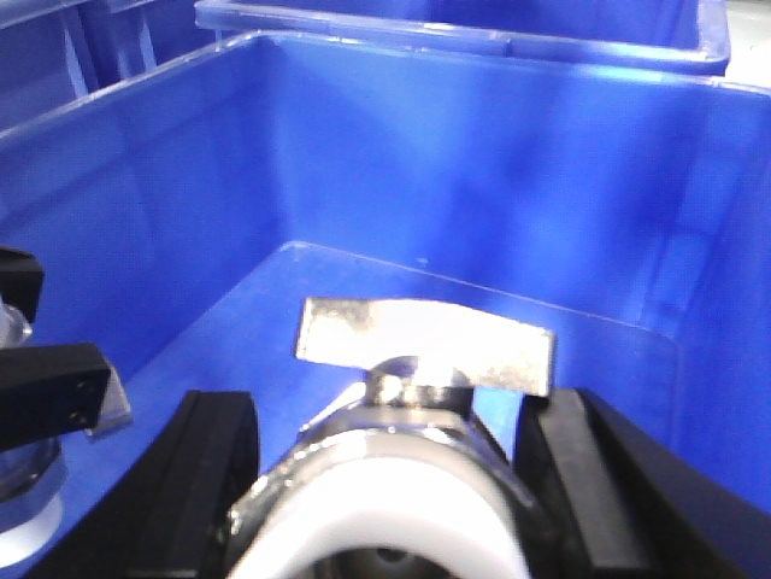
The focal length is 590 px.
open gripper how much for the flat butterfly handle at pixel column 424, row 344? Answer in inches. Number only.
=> 0.6
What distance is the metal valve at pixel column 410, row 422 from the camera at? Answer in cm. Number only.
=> 9.7
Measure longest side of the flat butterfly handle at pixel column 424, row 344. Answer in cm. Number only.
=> 4.7
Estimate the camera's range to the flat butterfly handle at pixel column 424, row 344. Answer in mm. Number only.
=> 109
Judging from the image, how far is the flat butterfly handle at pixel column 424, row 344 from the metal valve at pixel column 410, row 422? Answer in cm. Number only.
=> 1.7
